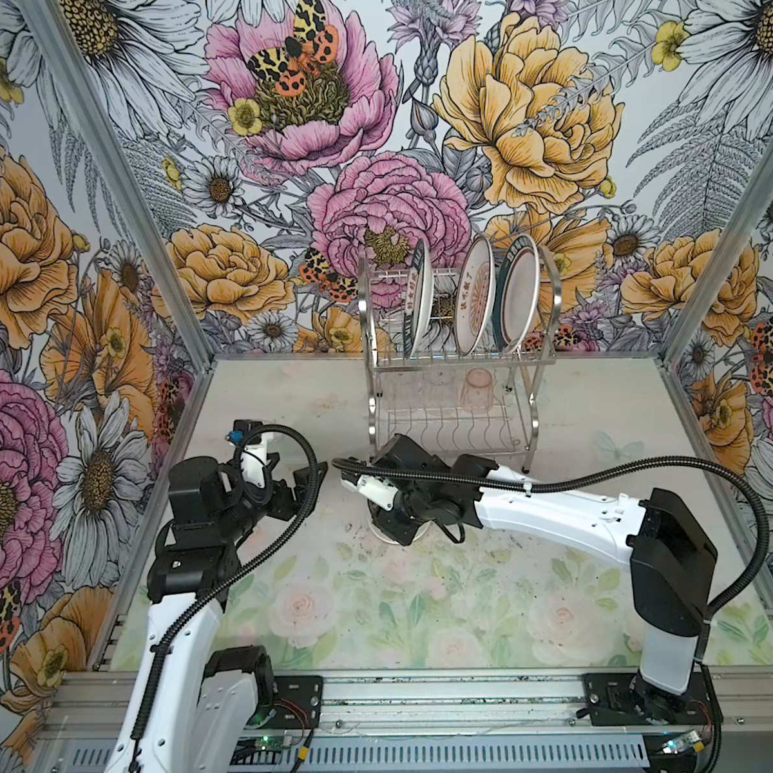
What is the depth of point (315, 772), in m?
0.699
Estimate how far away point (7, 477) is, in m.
0.673
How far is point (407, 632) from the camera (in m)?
0.823
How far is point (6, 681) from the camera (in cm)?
66.8
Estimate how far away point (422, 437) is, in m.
1.031
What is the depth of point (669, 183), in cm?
96.1
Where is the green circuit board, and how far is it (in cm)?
(268, 743), 71.5 cm
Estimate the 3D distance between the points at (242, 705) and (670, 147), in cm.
112.8
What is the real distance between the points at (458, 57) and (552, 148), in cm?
23.2
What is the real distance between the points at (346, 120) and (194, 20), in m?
0.262
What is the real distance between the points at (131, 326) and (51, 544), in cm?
42.9
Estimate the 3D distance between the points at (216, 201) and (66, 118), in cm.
25.7
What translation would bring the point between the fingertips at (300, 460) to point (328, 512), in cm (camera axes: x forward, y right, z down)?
19.3, 0.9, 12.7
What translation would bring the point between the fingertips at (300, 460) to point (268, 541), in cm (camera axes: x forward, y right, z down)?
14.7, -9.5, 17.1
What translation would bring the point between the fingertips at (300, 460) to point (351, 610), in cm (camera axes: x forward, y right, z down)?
6.8, 7.1, 26.8
